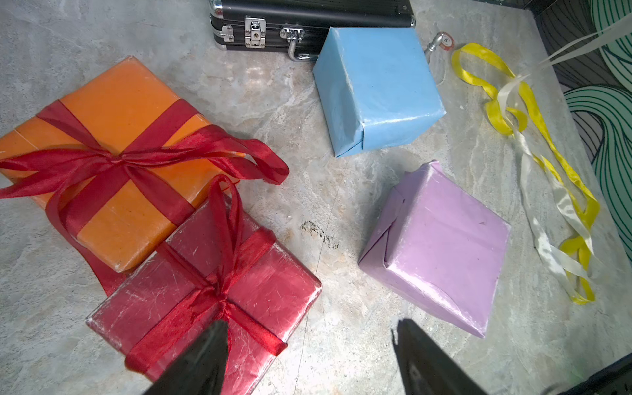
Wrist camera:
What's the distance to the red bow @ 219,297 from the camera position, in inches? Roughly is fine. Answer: 7 inches
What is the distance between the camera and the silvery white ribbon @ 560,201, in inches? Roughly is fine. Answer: 17 inches
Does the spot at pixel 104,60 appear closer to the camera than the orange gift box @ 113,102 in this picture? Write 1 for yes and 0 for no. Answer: 0
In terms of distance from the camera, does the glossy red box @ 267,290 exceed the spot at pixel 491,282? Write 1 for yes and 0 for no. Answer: 0
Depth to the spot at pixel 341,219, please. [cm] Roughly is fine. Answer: 31 centimeters
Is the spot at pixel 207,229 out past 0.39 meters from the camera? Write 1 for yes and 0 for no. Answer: 0
